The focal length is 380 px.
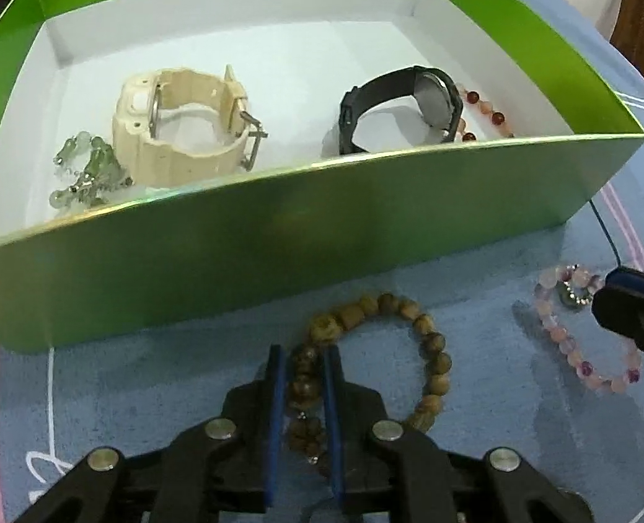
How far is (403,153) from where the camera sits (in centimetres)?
8.3

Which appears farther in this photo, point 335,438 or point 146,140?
point 146,140

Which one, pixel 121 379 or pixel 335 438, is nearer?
pixel 335 438

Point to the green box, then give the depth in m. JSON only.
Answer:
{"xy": [277, 238], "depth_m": 0.099}

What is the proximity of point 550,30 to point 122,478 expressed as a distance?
0.822ft

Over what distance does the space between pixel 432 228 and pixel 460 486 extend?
8.4 cm

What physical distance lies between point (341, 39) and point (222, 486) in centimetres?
25.3

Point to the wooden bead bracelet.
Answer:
[417,328]

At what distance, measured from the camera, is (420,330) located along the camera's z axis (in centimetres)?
14.0

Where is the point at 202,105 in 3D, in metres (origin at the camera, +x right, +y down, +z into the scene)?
(-0.061, -0.081, 0.178)

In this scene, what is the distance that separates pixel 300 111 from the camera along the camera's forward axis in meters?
0.186

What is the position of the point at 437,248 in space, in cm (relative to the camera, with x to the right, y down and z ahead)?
(4.6, -0.5, 14.5)

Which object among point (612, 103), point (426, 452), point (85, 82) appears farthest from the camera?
point (85, 82)

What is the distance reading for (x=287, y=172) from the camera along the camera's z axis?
0.250 ft

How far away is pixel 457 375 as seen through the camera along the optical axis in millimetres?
136

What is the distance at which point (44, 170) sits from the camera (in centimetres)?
14.9

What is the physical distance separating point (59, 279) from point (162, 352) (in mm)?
54

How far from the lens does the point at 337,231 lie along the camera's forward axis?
0.348 ft

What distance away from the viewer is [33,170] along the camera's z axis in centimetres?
14.6
